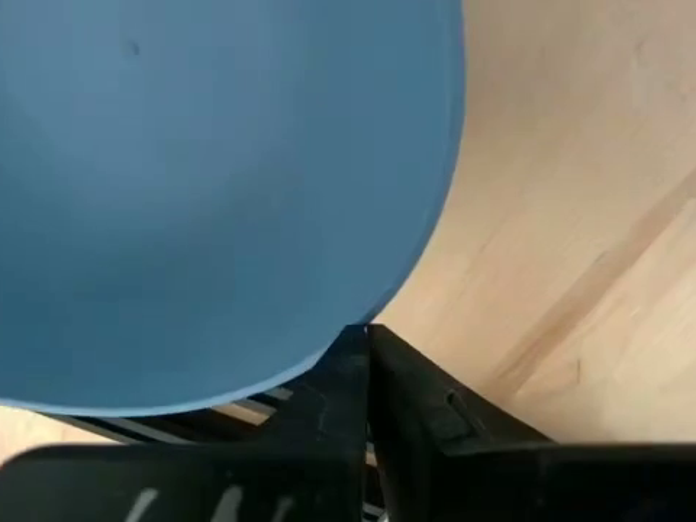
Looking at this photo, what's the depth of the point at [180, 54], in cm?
13.0 centimetres.

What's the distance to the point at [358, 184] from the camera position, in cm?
10.8 centimetres.

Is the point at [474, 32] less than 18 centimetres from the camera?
Yes.

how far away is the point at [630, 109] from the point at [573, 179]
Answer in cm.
2.3 centimetres.

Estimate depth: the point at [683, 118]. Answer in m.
0.133 metres.

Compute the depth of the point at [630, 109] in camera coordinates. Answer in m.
0.133 metres.

